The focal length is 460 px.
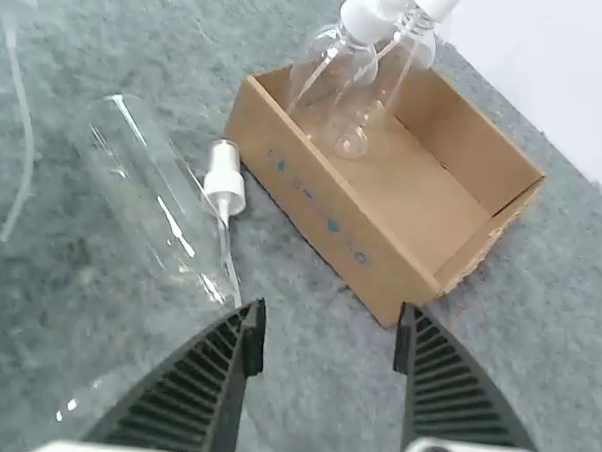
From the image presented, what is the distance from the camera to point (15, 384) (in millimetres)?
194

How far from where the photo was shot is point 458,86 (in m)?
0.499

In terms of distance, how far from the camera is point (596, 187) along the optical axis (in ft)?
1.628

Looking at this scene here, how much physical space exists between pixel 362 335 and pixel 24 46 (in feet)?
0.893

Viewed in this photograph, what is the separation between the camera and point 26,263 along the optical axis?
22.0 centimetres

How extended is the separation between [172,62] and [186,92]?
3.0 cm

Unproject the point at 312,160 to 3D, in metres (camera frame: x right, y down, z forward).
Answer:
(0.006, -0.036, 0.252)

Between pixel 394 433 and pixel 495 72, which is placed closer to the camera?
pixel 394 433

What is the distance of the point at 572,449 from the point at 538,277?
12.8cm

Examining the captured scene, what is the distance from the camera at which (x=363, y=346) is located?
26.5 cm

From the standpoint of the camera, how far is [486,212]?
1.266 ft

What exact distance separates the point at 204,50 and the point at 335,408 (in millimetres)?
271

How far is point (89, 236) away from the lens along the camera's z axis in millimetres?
238

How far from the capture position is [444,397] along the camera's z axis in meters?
0.089

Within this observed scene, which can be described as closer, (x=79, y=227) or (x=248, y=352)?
(x=248, y=352)

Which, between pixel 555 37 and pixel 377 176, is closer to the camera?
pixel 377 176

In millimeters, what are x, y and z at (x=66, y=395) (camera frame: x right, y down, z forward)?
(-97, 71, 198)
